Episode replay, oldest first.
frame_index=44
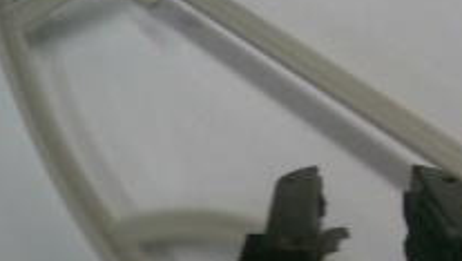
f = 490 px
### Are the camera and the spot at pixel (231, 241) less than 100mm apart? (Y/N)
N

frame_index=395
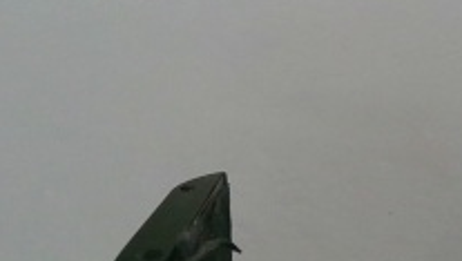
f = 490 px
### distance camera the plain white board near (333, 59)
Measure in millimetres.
approximately 233mm

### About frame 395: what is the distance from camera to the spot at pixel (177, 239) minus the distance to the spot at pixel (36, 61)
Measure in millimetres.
approximately -216mm

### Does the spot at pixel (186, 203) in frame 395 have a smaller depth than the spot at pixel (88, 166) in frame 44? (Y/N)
Y

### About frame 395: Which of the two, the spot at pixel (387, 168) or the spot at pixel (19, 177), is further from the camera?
the spot at pixel (19, 177)

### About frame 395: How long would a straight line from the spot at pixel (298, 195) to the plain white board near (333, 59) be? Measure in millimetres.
approximately 76mm

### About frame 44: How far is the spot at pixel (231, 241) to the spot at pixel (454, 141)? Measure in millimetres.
approximately 88mm

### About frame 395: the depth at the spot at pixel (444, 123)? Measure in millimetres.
approximately 194mm

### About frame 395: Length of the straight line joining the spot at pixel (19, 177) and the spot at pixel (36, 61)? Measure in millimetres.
approximately 78mm

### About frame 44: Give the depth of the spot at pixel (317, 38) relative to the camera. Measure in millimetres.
approximately 198mm

